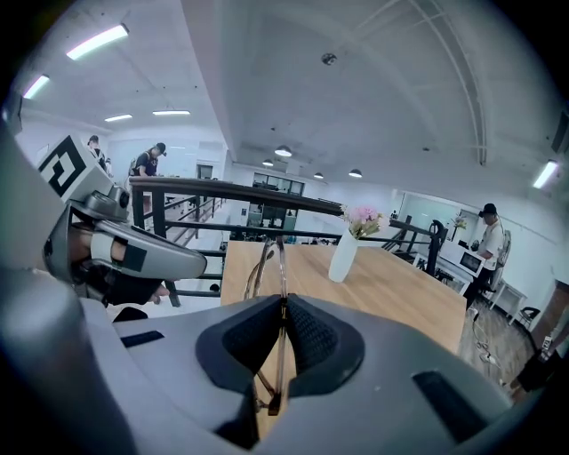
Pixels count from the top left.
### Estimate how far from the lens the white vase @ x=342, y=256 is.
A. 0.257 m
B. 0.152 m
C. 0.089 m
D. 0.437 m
D

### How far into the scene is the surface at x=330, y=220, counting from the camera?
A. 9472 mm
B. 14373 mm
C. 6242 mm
C

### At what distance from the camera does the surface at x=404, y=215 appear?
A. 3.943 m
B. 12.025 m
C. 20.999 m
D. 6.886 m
A

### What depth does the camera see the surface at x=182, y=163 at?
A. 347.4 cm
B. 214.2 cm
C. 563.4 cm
A

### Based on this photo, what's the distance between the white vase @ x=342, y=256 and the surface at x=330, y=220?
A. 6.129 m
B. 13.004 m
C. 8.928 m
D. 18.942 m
A

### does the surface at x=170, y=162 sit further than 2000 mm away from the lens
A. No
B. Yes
B

